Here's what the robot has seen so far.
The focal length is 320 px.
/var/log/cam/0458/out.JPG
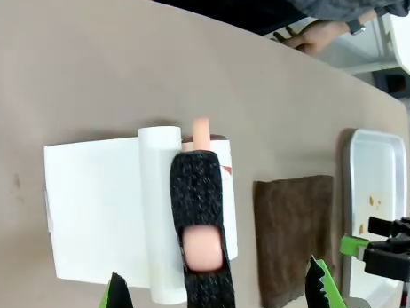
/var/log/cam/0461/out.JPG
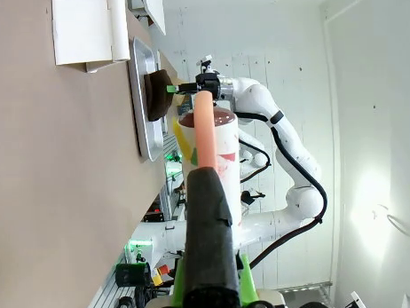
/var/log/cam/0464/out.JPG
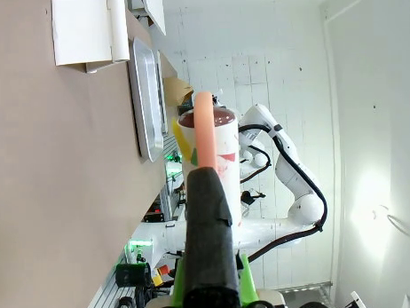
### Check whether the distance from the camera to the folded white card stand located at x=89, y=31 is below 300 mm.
No.

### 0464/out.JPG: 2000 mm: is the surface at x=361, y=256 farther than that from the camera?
Yes.

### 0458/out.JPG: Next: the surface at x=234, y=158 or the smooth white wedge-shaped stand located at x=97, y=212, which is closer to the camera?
The smooth white wedge-shaped stand located at x=97, y=212.

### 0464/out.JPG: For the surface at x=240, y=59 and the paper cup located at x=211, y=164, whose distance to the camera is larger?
The surface at x=240, y=59.

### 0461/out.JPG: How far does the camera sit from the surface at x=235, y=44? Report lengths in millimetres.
4459 mm.

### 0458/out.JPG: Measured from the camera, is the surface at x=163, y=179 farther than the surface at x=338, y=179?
No.

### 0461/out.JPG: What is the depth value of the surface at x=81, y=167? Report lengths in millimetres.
476 mm.

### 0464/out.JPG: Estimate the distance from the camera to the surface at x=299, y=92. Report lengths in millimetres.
4435 mm.

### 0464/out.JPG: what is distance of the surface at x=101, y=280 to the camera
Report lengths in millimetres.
492 mm.

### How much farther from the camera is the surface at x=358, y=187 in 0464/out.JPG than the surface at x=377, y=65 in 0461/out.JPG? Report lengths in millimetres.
728 mm.

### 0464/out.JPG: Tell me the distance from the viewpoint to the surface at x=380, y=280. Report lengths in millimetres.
2830 mm.

